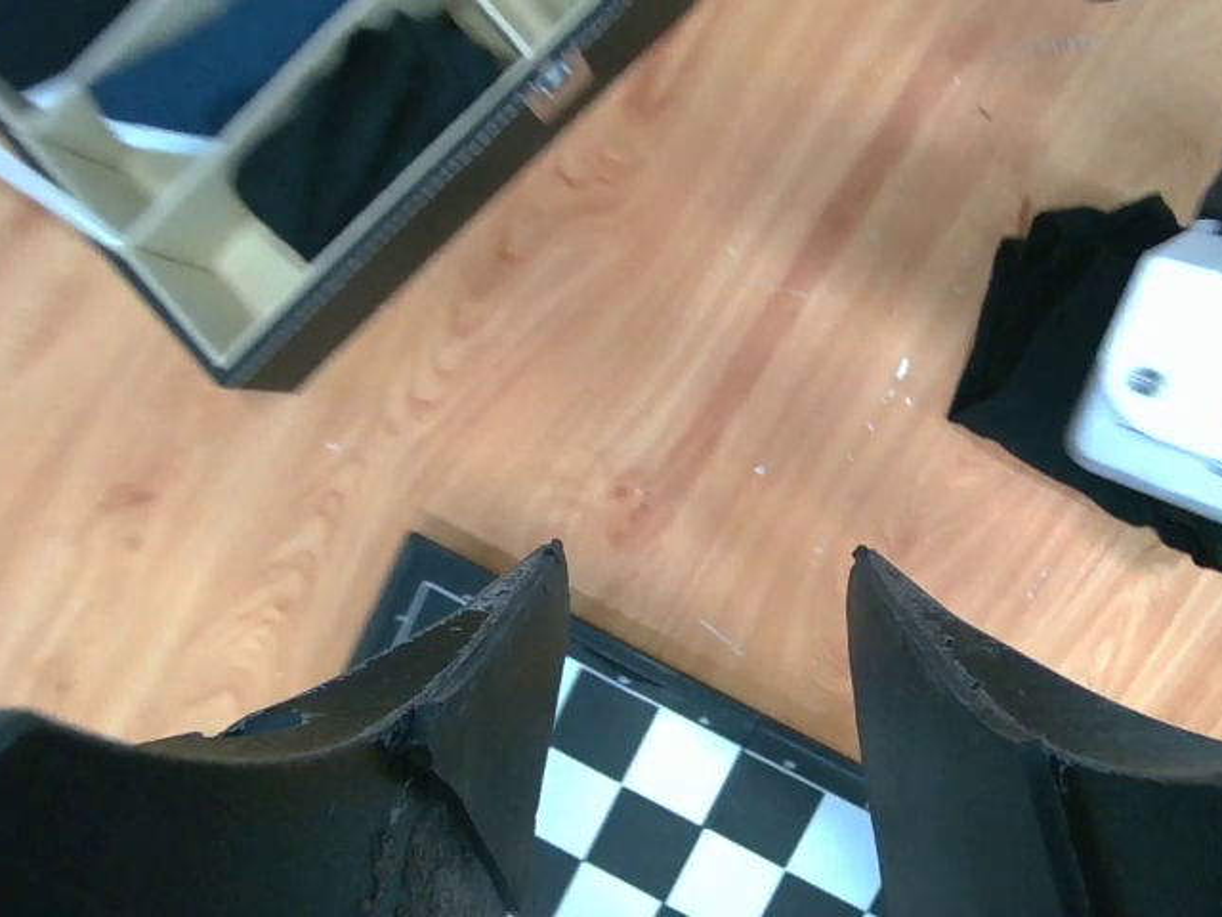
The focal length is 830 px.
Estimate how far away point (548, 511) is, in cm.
34.6
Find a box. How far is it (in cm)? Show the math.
Location: (258, 304)
Edge pixels: (290, 58), (290, 388)
Apparent span = 388 - 58 = 330 px
Real span ≈ 12.5 cm
Depth = focal length × real span / apparent span = 830 × 12.5 / 330 = 31.4 cm
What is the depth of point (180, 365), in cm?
35.7
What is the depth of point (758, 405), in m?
0.337
